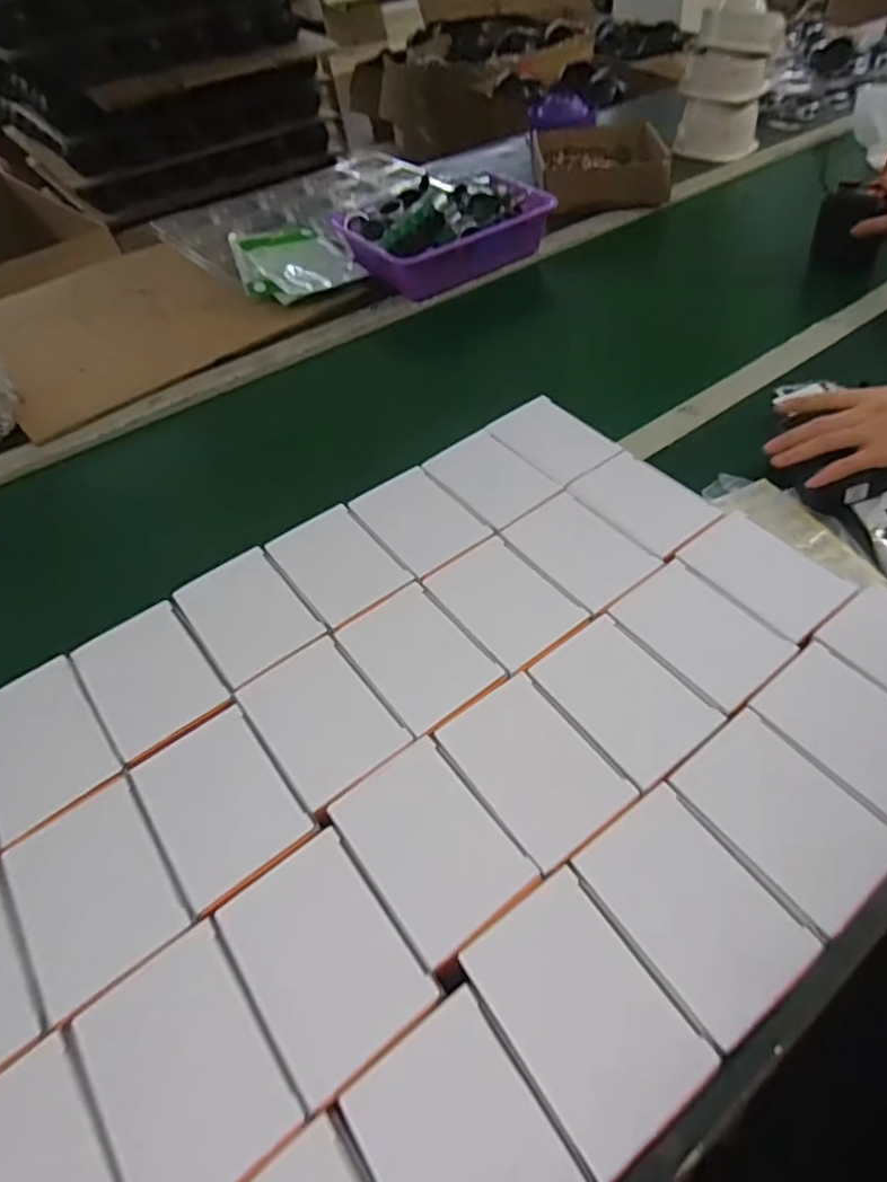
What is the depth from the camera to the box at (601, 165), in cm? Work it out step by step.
Edges: (533, 166), (672, 166)
Actual size across the line of sight: about 23.6 cm
Apparent size = 672 - 533 = 139 px
Focal length: about 670 px
Depth = focal length * actual size / apparent size = 670 * 23.6 / 139 = 113.8 cm
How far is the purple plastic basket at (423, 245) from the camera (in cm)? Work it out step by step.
Edges: (365, 270), (546, 192)
Actual size across the line of sight: about 27.8 cm
Apparent size = sqrt((546 - 365)^2 + (270 - 192)^2) = 197 px
Depth = focal length * actual size / apparent size = 670 * 27.8 / 197 = 94.5 cm
